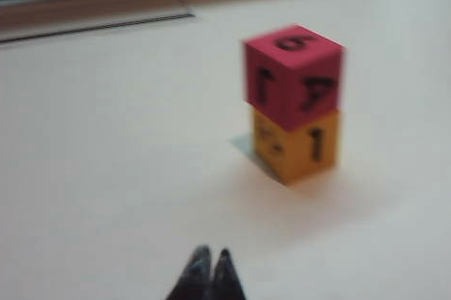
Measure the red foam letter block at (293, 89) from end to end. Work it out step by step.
Actual span ≈ 7.7 cm
Edges: (293, 26), (293, 128)
Apparent span = 128 − 26 = 102 px
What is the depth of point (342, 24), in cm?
58.9
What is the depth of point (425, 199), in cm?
31.5
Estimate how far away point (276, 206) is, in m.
0.307
